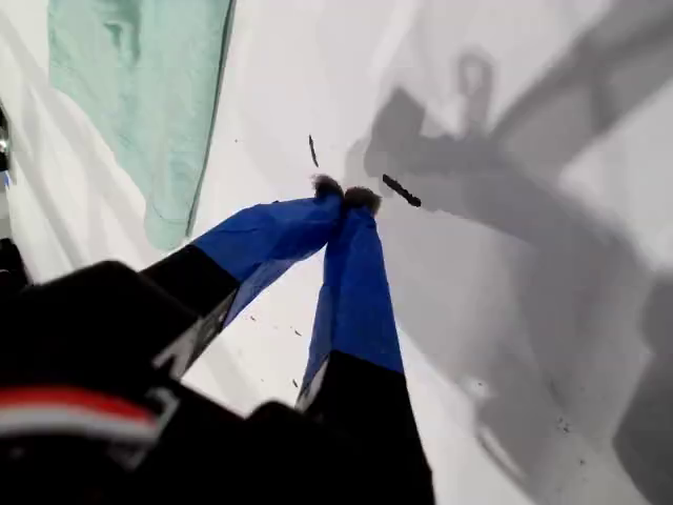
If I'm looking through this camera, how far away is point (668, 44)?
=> Roughly 10.0 centimetres.
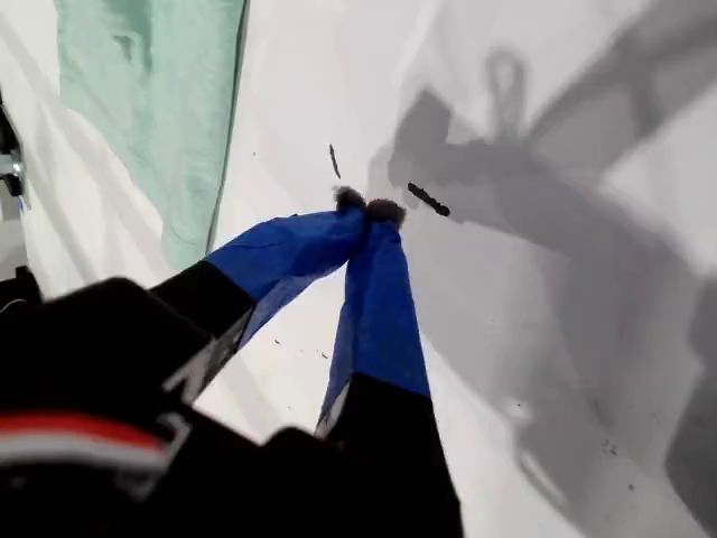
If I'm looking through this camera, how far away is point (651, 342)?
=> Roughly 12.3 centimetres.
